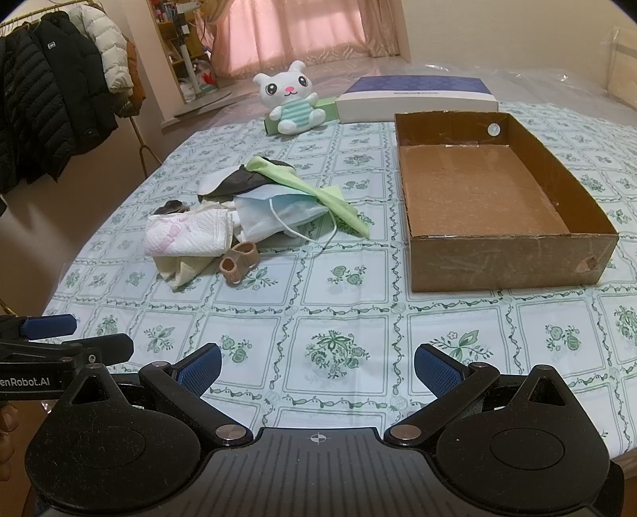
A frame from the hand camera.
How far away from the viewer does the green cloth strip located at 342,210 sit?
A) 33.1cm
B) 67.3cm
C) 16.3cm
A)

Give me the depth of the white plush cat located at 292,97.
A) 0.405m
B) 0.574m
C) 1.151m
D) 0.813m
B)

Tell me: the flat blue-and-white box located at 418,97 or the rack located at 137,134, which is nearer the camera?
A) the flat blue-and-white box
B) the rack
A)

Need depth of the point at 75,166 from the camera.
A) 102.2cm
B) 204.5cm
A)

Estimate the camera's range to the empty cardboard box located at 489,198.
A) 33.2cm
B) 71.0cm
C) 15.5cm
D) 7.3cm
A)

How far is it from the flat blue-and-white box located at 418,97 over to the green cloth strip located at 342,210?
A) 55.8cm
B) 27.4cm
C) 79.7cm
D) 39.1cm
D)

